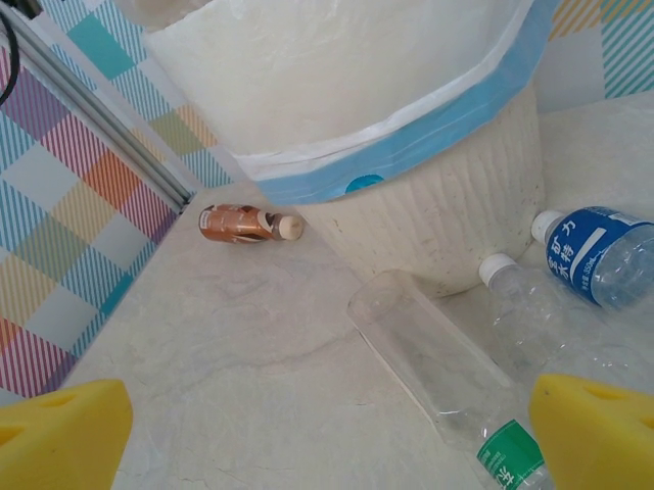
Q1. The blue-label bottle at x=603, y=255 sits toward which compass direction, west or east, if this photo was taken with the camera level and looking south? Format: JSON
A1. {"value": "west"}

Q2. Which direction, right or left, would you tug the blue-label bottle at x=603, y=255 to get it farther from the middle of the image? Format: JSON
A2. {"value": "right"}

